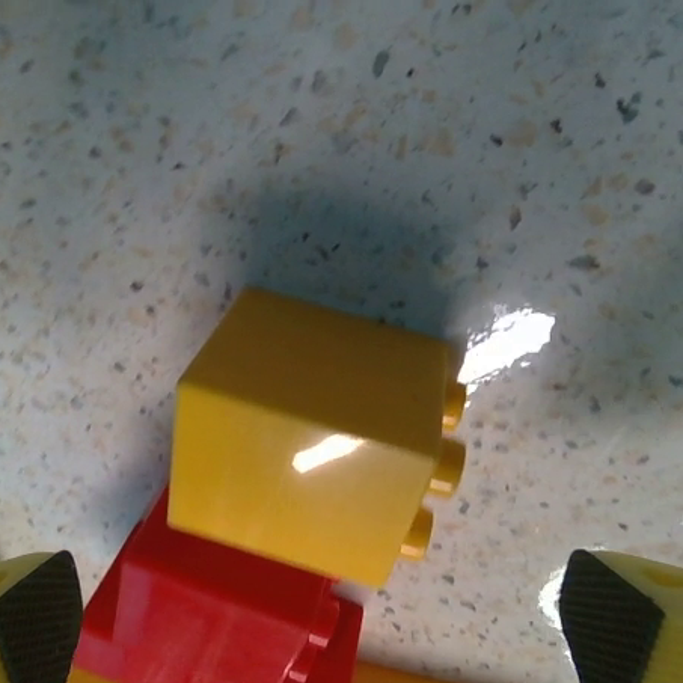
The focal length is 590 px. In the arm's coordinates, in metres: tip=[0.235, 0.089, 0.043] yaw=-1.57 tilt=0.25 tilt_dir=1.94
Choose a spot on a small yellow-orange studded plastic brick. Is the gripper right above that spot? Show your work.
Small yellow-orange studded plastic brick: pixel (303, 439)
Spot straight below the gripper: (325, 560)
Offset right in the image ≈ -0.003 m
Offset up in the image ≈ 0.025 m
Image right, in the arm's axes = (cos(yaw), sin(yaw)) = (cos(-1.57), sin(-1.57)) = (0.001, -1.000)
Image up, in the arm's axes = (-sin(yaw), cos(yaw)) = (1.000, 0.001)
Move = offset right · image right + offset up · image up = -0.003 · (0.001, -1.000) + 0.025 · (1.000, 0.001) = (0.025, 0.003) m
Goal = tip + move = (0.235, 0.089) + (0.025, 0.003) = (0.260, 0.092) m
Distance to move = √(0.025² + 0.003²) = 0.025 m
Lined up (within 0.02 m)? 0.025 ≥ 0.02, so no
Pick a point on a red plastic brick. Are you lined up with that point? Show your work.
Red plastic brick: pixel (226, 644)
Spot straight below the gripper: (325, 560)
Offset right in the image ≈ -0.020 m
Offset up in the image ≈ -0.032 m
Image right, in the arm's axes = (cos(yaw), sin(yaw)) = (cos(-1.57), sin(-1.57)) = (0.001, -1.000)
Image up, in the arm's axes = (-sin(yaw), cos(yaw)) = (1.000, 0.001)
Move = offset right · image right + offset up · image up = -0.020 · (0.001, -1.000) + (-0.032) · (1.000, 0.001) = (-0.032, 0.020) m
Goal = tip + move = (0.235, 0.089) + (-0.032, 0.020) = (0.203, 0.109) m
Distance to move = √((-0.032)² + 0.020²) = 0.038 m
Lined up (within 0.02 m)? 0.038 ≥ 0.02, so no
